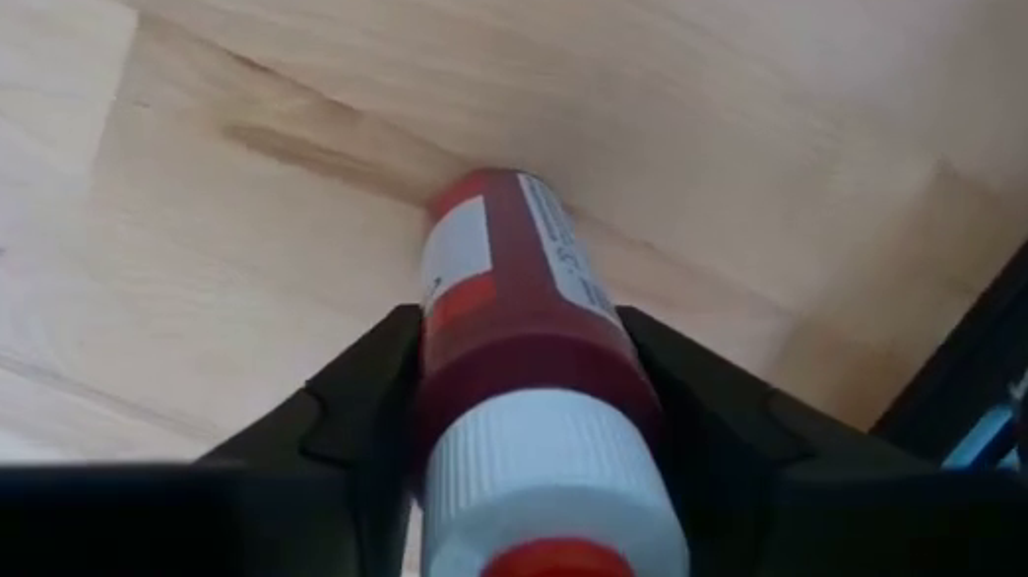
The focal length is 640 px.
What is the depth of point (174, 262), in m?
0.154
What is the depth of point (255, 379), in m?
0.167
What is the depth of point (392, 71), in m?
0.139
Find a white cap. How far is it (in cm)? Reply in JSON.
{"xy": [540, 473], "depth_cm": 6.2}
